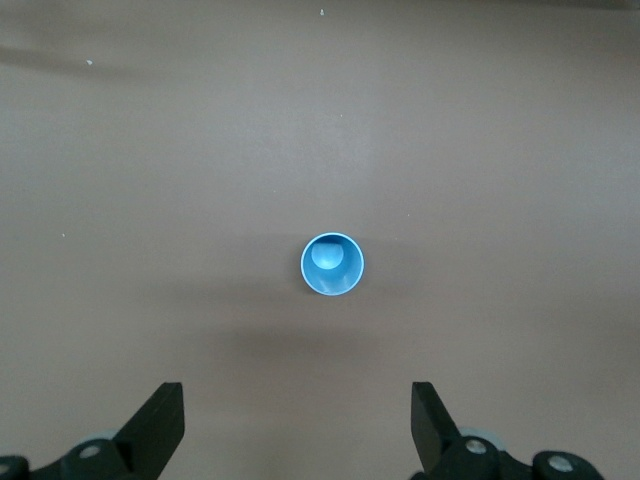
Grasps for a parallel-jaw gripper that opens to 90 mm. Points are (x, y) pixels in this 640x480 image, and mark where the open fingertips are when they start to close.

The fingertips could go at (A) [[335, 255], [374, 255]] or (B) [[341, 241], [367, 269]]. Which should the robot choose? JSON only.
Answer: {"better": "A", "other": "slips"}

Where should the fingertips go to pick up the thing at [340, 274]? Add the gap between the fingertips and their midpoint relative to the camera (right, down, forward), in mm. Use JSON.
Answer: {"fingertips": [[297, 261], [353, 235]], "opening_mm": 90, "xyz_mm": [3, 6, 562]}

